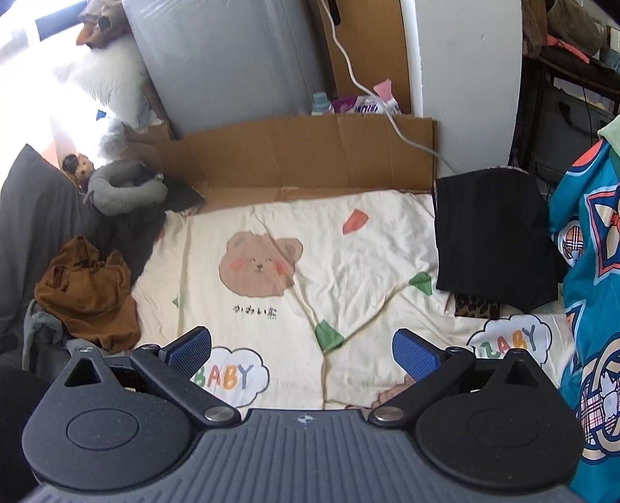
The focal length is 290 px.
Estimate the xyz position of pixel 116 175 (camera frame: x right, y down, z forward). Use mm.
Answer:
(-648, -300, 800)

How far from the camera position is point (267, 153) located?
773mm

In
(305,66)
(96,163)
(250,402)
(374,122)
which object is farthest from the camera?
(96,163)

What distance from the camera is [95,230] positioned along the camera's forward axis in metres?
0.721

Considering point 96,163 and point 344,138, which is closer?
point 344,138

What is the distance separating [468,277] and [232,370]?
0.470m

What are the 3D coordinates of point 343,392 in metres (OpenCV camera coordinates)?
(0.061, 0.214, 0.441)

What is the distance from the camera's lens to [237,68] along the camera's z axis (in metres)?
0.621

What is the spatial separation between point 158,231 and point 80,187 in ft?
1.211

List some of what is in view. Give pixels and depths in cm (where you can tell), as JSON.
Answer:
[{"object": "teal patterned blanket", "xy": [593, 310]}, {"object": "cream bear-print sheet", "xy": [295, 271], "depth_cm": 61.6}, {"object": "crumpled brown garment", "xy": [89, 294], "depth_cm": 58.2}, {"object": "folded black garment", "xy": [488, 248], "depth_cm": 46.1}, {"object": "grey appliance", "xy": [233, 62], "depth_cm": 60.7}]

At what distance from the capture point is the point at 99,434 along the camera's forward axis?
0.040m

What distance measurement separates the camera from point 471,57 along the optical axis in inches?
16.03

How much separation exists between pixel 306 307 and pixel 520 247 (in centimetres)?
44.6

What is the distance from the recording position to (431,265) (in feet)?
1.772

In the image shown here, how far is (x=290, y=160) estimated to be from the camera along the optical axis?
76.8 centimetres

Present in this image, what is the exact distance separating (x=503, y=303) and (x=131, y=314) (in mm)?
810

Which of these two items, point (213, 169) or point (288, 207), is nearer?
point (288, 207)

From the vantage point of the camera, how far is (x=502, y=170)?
531 mm
